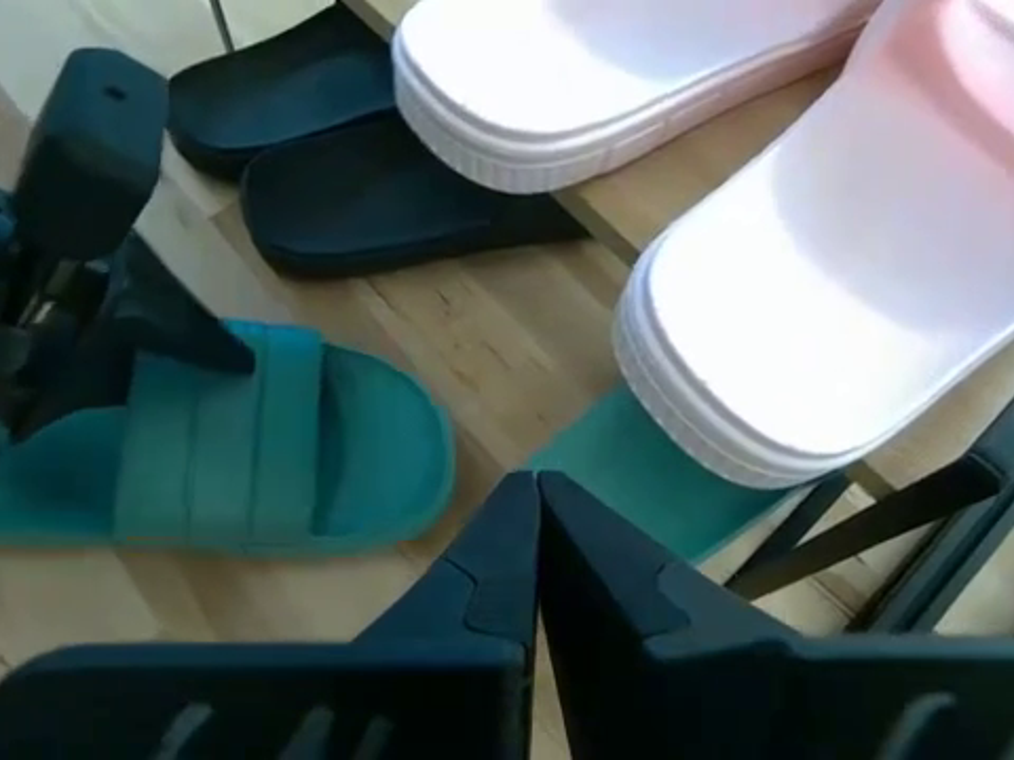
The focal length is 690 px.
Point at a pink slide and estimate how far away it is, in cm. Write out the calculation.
Position in the image: (936, 203)
Endpoints: (816, 103), (999, 346)
Size in the image = sqrt((999 - 816)^2 + (346 - 103)^2) = 304 px
Actual size ≈ 8.4 cm
Depth = focal length * actual size / size in the image = 690 * 8.4 / 304 = 19.1 cm
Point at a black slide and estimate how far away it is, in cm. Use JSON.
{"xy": [360, 207], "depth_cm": 36.3}
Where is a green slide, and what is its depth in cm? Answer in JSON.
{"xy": [279, 463], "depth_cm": 28.6}
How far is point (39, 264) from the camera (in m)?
0.20
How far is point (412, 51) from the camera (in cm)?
19.7
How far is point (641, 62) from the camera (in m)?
0.21
